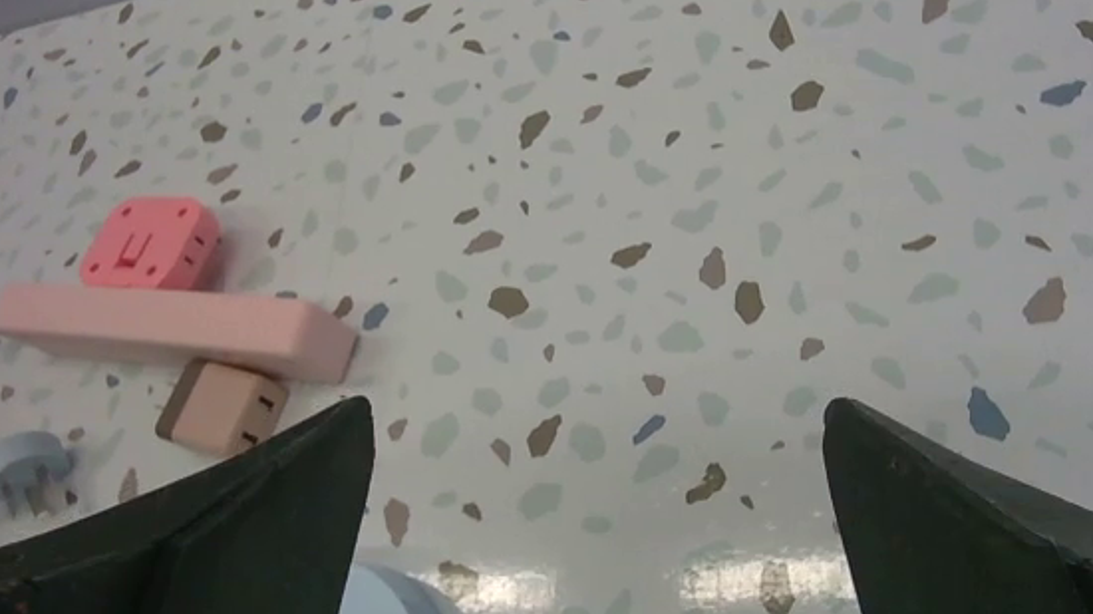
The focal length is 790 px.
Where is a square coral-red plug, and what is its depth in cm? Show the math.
Location: (157, 241)
Edge pixels: (95, 240), (216, 244)
Size in the image = √((216 − 95)² + (244 − 240)²) = 121 px
Real size ≈ 6.7 cm
Distance = focal length × real size ÷ size in the image = 790 × 6.7 ÷ 121 = 43.7 cm
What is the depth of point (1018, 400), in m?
0.292
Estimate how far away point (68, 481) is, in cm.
39.8
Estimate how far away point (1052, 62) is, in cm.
34.9
